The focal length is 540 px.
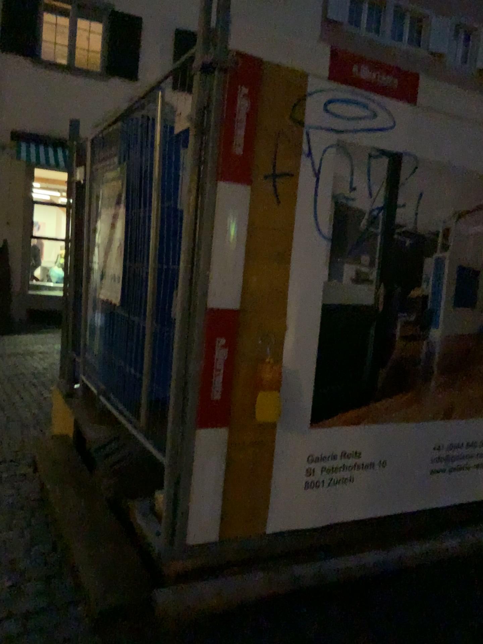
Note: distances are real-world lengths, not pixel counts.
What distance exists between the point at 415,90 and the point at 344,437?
1.67 metres

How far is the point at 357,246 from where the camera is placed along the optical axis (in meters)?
2.47

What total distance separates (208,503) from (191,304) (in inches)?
33.1

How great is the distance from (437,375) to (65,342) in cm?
322

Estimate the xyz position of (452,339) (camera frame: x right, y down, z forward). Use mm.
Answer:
(1098, 128, 2777)

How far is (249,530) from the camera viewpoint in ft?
7.81

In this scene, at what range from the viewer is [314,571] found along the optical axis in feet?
7.86

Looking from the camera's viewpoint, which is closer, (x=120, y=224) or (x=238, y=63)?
(x=238, y=63)

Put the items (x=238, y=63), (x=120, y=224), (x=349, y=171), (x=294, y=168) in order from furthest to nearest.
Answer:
(x=120, y=224), (x=349, y=171), (x=294, y=168), (x=238, y=63)

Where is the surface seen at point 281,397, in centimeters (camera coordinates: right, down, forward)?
(18, 36, 236)

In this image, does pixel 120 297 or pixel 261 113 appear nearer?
pixel 261 113

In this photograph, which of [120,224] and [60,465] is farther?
[60,465]

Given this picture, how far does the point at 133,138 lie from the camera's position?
3094 millimetres

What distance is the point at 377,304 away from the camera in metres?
2.54

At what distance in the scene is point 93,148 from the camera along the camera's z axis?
4.16 metres

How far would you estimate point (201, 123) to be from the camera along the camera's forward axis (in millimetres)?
2100

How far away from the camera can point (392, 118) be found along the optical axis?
2461 mm

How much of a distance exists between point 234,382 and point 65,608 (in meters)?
1.25

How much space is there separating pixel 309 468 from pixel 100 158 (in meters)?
2.79

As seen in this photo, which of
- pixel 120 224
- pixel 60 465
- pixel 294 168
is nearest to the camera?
pixel 294 168

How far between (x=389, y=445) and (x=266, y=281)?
3.61ft

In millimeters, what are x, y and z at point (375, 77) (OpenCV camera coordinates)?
(605, -1068, 2420)

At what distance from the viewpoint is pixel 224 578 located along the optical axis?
239cm
